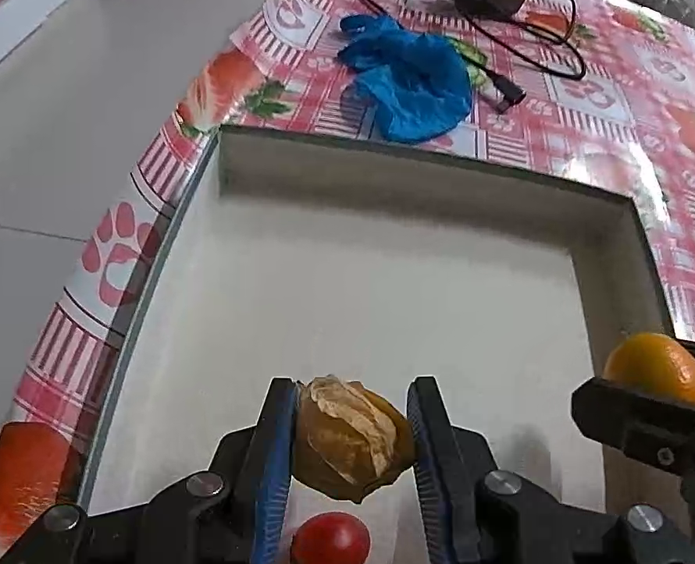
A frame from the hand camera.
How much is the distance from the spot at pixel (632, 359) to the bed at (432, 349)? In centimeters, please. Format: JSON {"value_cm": null}
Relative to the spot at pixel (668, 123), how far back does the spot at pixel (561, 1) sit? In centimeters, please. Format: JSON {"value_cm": 12.6}
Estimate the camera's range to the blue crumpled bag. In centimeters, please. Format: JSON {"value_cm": 28.8}
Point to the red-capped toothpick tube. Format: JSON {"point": null}
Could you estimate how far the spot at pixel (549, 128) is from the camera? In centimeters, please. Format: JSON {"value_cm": 28.9}
